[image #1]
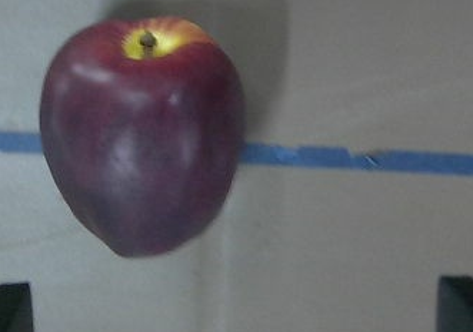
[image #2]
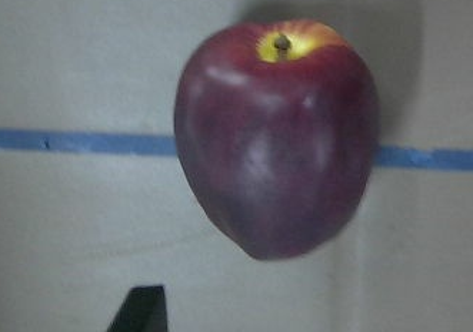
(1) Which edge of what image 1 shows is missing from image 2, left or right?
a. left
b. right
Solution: b
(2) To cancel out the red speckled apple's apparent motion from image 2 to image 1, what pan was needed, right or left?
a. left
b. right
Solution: a
